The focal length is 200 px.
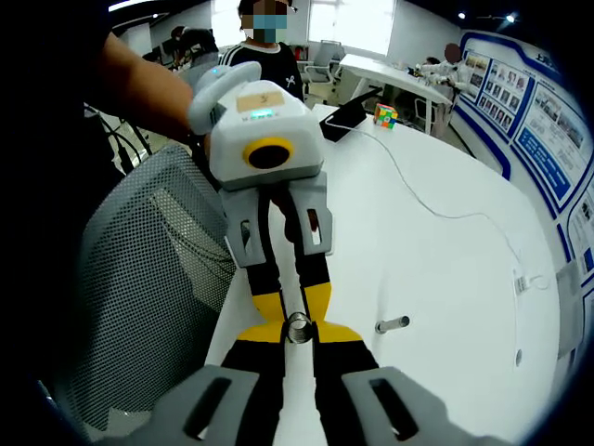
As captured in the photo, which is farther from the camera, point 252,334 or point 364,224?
point 364,224

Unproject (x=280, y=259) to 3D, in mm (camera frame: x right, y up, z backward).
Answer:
(-26, -39, -250)

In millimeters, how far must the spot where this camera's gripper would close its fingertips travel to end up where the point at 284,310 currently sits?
20

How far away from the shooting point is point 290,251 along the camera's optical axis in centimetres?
25.7

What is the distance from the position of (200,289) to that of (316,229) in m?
0.171

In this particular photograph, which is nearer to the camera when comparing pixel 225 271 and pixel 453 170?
pixel 225 271

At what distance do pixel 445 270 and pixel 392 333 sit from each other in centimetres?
14.1

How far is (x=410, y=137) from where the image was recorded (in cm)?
47.5

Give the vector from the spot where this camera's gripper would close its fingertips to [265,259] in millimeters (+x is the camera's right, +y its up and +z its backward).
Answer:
(-29, 40, -13)

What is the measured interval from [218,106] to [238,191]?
0.217ft

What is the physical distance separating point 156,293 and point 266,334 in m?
0.155

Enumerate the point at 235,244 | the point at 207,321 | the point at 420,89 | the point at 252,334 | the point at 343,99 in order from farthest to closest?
the point at 343,99 > the point at 420,89 > the point at 207,321 > the point at 235,244 > the point at 252,334

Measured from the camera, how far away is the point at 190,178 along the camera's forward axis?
7.16 inches

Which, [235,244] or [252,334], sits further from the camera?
[235,244]

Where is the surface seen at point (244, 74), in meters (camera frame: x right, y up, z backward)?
(-0.034, 0.094, -0.088)

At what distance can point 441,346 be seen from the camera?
183mm

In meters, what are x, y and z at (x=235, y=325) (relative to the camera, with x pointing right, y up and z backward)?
(-0.076, -0.112, -0.200)

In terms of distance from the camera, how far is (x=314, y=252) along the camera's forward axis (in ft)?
0.459

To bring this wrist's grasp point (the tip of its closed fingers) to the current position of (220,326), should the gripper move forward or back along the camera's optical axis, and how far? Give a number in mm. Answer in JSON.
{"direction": "forward", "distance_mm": 72}

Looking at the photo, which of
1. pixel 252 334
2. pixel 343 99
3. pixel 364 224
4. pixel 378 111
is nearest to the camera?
pixel 252 334

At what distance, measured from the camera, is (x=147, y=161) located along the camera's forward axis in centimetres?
13.8

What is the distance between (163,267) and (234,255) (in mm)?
104

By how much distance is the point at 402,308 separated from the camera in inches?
8.57

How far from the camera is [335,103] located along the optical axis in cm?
228.5

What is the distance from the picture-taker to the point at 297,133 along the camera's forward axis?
0.293ft

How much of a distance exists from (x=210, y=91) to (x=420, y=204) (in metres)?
0.368

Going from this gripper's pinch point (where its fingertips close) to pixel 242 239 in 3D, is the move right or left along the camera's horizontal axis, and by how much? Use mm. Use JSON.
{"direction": "left", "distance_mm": 46}
